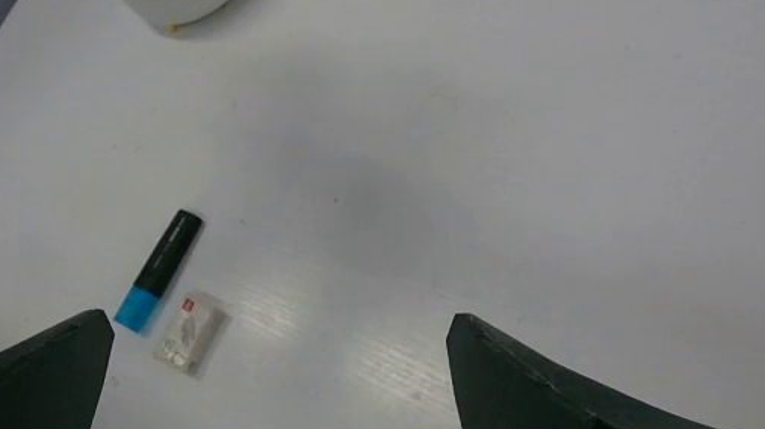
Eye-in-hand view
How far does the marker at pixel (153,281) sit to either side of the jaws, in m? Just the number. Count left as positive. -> +0.110
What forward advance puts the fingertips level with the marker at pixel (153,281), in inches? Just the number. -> 7.9
